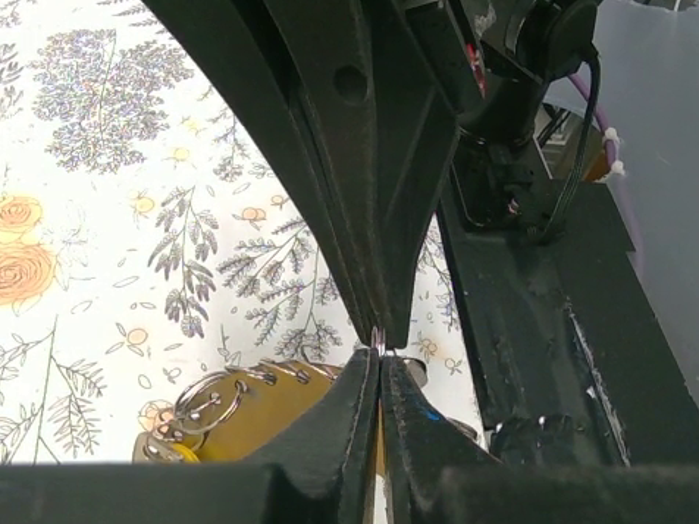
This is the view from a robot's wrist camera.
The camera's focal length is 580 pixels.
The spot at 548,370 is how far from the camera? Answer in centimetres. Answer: Around 30.4 centimetres
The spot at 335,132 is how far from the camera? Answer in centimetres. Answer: Around 14.8 centimetres
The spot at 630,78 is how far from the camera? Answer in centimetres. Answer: Around 50.3 centimetres
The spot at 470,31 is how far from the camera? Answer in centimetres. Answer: Around 17.5 centimetres
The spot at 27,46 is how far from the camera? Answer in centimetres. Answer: Around 42.1 centimetres
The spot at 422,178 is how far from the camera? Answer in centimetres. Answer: Around 18.6 centimetres
